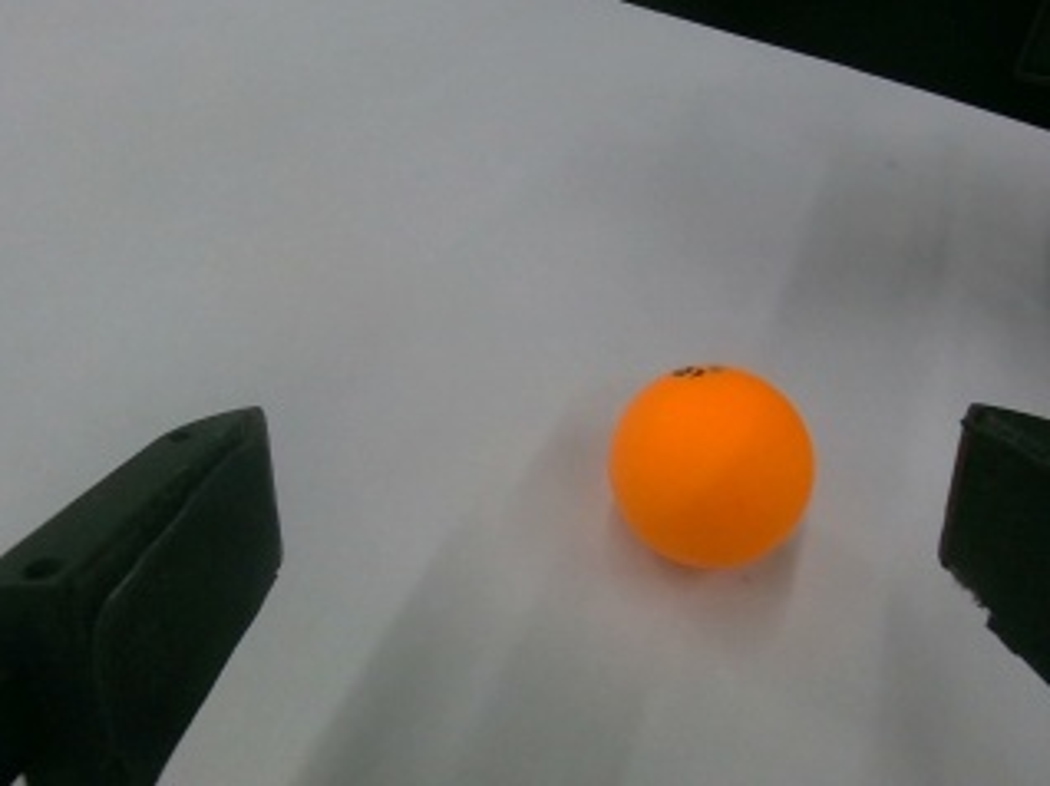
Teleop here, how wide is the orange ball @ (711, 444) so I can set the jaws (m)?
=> Roughly 0.04 meters.
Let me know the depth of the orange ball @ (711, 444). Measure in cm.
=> Close to 13 centimeters.
